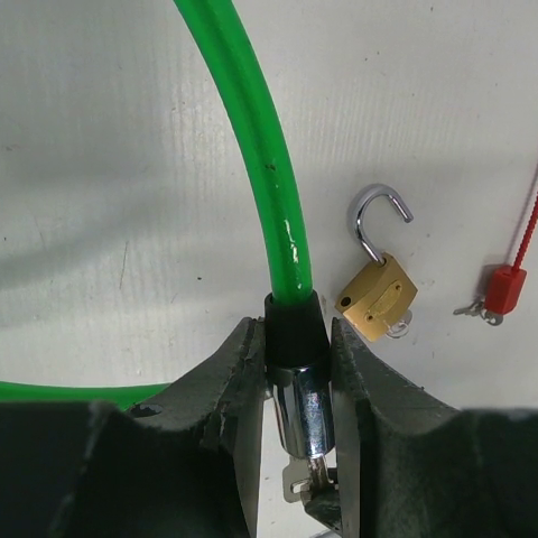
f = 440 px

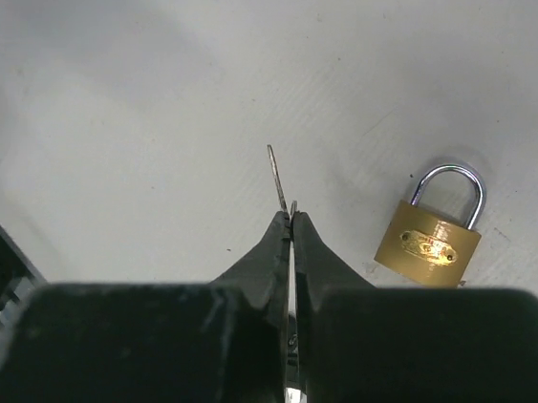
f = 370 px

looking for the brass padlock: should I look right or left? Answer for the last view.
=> right
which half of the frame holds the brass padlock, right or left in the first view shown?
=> right
